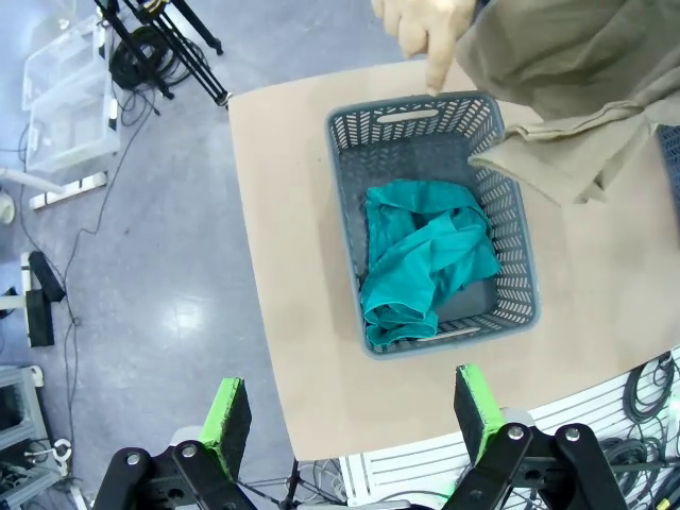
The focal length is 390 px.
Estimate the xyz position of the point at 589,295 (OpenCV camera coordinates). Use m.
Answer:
(0.414, 0.065, 0.540)

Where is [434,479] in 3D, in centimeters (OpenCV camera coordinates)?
(19.2, 45.0, 66.9)

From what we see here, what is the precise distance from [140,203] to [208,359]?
71.6cm

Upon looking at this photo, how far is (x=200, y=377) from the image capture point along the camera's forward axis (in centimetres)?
143.2

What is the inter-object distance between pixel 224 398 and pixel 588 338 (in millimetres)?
623

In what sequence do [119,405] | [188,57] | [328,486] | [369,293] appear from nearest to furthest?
[369,293] → [188,57] → [328,486] → [119,405]

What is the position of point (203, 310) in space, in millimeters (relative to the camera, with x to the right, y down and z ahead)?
(-535, 213, 1445)

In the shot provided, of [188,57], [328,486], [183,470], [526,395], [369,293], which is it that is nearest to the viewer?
[183,470]

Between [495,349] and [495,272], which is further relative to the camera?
[495,349]

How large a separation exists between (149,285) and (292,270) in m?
1.156

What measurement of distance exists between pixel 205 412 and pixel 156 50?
1.641 m

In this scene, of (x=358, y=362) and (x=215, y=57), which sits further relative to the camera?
(x=215, y=57)

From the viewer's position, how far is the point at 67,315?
146.5 centimetres

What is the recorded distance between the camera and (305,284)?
21.93 inches

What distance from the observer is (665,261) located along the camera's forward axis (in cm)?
53.5

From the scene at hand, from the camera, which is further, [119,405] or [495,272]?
[119,405]

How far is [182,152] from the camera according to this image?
1.479 metres

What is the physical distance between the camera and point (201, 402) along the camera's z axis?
1427mm

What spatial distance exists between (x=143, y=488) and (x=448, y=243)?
1.439ft

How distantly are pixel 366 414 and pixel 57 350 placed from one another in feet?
5.505

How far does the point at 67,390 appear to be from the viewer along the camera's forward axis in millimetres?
1445

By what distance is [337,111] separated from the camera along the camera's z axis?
440 millimetres

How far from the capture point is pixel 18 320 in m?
1.474
